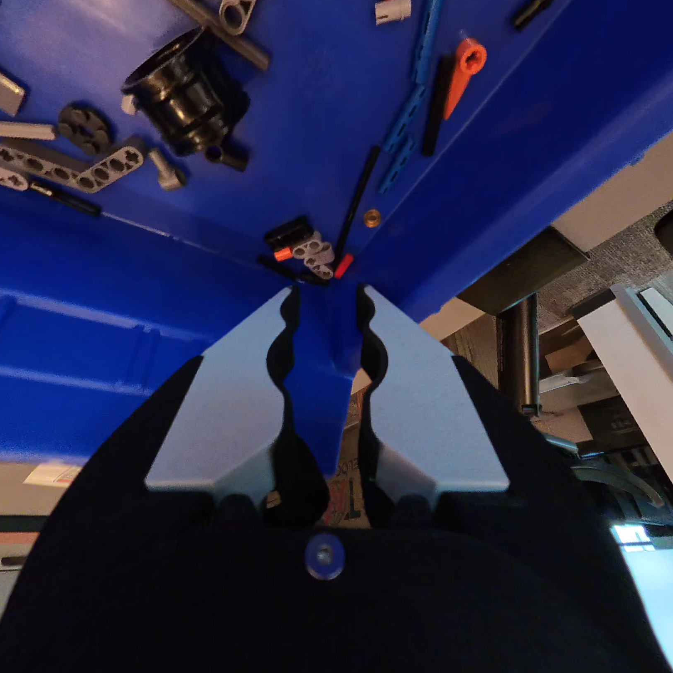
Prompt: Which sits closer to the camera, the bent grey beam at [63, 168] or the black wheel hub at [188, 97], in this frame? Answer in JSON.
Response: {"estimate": "black wheel hub"}

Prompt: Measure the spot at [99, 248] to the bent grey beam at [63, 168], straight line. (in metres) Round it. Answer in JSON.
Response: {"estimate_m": 0.03}

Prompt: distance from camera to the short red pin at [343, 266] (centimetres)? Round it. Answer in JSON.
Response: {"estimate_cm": 18}

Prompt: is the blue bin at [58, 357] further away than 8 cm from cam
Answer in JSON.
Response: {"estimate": true}

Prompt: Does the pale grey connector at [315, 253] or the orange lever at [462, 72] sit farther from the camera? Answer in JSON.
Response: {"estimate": "pale grey connector"}

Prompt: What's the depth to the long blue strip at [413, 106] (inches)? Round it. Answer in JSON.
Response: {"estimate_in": 4}

